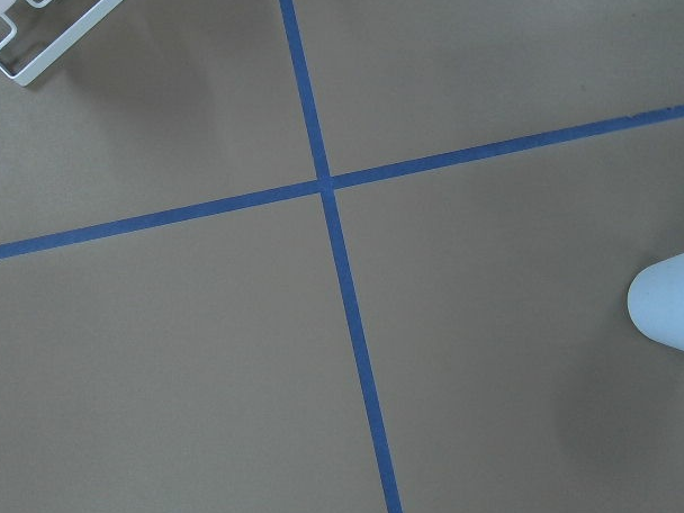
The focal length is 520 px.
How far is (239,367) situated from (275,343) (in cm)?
3.1

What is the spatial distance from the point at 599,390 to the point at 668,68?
0.248m

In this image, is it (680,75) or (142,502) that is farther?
(680,75)

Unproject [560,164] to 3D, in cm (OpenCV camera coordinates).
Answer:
(16.2, -6.8, 38.7)

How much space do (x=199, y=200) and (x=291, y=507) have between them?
229 mm

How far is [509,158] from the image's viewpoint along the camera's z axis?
387mm

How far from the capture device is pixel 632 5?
397 mm

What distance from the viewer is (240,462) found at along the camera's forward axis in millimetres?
369

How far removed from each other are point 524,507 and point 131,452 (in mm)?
281

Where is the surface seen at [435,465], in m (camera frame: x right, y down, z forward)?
(0.067, 0.148, 0.370)

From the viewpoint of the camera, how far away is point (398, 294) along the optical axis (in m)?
0.379

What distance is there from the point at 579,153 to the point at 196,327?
30.9cm

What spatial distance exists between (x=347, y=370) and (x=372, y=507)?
0.097 meters

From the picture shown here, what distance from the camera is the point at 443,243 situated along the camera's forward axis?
382 millimetres

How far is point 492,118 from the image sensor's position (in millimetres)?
389

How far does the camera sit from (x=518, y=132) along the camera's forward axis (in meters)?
0.389

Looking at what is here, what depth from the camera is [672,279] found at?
0.318m

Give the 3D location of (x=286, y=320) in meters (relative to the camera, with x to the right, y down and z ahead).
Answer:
(-0.040, 0.046, 0.377)

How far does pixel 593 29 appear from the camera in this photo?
39.5 centimetres
